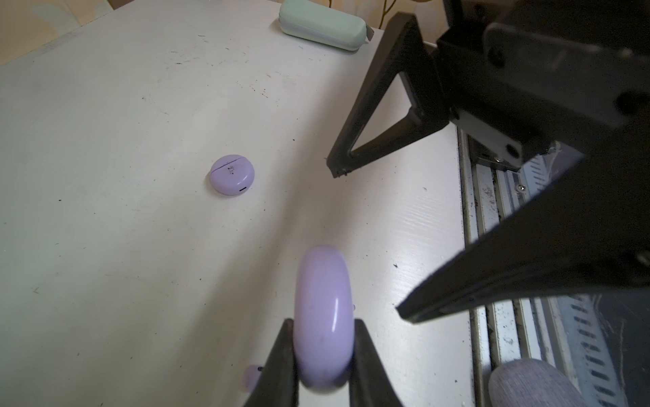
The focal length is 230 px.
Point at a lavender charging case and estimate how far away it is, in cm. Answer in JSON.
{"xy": [231, 173], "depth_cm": 26.0}
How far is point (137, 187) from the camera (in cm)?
26.2
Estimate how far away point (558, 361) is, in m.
0.210
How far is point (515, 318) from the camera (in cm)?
23.1
